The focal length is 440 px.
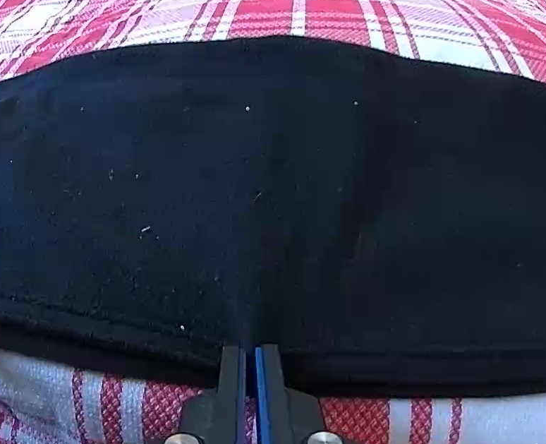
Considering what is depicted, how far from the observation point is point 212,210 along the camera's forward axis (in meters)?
0.146

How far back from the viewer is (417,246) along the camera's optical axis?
0.138 metres

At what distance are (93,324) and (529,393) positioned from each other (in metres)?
0.149

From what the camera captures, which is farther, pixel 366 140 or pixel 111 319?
pixel 366 140

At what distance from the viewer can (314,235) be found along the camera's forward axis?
0.140 metres

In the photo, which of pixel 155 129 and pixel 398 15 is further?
pixel 398 15

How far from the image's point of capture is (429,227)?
14.1 cm

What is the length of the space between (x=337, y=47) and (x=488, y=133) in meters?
0.076

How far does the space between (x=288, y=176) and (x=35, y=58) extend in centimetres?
24.1

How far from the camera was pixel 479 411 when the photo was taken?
0.118m

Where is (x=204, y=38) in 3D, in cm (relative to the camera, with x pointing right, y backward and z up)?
(-3.7, -22.6, 10.3)

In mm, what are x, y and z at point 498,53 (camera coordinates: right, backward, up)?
(129, -211, 97)

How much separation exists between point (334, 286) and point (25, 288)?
10.7cm

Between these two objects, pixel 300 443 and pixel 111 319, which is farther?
pixel 111 319

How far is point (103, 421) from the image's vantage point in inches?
4.91

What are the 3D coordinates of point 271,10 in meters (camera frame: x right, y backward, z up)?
(0.001, -0.243, 0.129)

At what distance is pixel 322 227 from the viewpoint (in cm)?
14.0

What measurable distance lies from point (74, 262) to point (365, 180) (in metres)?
0.106

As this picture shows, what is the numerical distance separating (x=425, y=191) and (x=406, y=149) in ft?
0.061

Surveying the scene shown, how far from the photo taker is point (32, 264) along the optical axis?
0.141m

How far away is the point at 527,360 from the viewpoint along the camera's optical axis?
0.402 ft

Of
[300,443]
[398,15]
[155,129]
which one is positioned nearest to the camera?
[300,443]

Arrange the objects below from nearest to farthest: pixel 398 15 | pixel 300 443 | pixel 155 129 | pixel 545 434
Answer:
1. pixel 300 443
2. pixel 545 434
3. pixel 155 129
4. pixel 398 15
